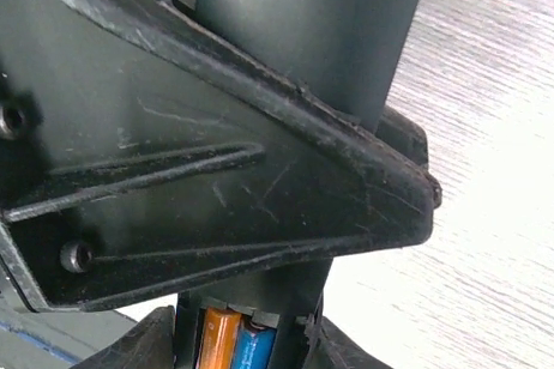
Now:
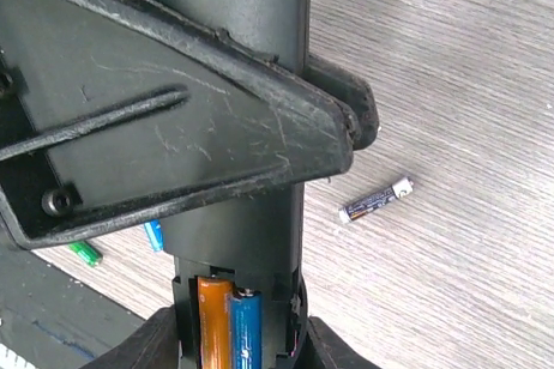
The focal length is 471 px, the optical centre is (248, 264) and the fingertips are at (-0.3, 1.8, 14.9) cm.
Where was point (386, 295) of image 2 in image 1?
[365, 271]
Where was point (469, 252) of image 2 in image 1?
[454, 224]
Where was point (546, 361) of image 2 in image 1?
[529, 334]
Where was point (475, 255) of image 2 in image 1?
[460, 227]
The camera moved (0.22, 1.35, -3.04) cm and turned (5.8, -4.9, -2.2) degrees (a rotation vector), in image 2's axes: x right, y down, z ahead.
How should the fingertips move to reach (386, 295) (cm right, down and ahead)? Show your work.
In image 1: (365, 271)
Lens distortion: small
Without the rotation = (365, 271) rotated by (-5.8, 4.9, 2.2) degrees = (409, 325)
Parallax in y = 325 - 295 = 30 px
Pixels from centre = 325 - 264 = 61 px
Depth = (focal length * move down - pixels from centre * move ahead) / parallax = (471 * 1.35 - 61 * (-3.04)) / 30 = (635.85 - (-185.44)) / 30 = 821.29 / 30 = 27.4 cm
Right of the camera = (x - centre x) * depth / focal length = (386 - 248) * 27.4 / 471 = 8.0 cm
Down from the camera = (y - centre y) * depth / focal length = (295 - 264) * 27.4 / 471 = 1.8 cm
From the fingertips = (right, down, depth) - fingertips = (8.0, 1.8, 27.4) - (-0.3, 1.8, 14.9) = (8.3, 0.0, 12.5) cm
If I closed now, would that point be between the fingertips? no
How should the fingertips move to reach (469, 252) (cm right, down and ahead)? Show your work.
In image 1: (454, 224)
Lens distortion: small
Without the rotation = (454, 224) rotated by (-5.8, 4.9, 2.2) degrees = (504, 280)
Parallax in x = 504 - 469 = 35 px
Pixels from centre = 504 - 248 = 256 px
Depth = (focal length * move right - pixels from centre * move ahead) / parallax = (471 * 0.22 - 256 * (-3.04)) / 35 = (103.62 - (-778.24)) / 35 = 881.86 / 35 = 25.2 cm
Right of the camera = (x - centre x) * depth / focal length = (469 - 248) * 25.2 / 471 = 11.8 cm
Down from the camera = (y - centre y) * depth / focal length = (252 - 264) * 25.2 / 471 = -0.6 cm
From the fingertips = (right, down, depth) - fingertips = (11.8, -0.6, 25.2) - (-0.3, 1.8, 14.9) = (12.1, -2.4, 10.3) cm
If I closed now, would that point be between the fingertips? no
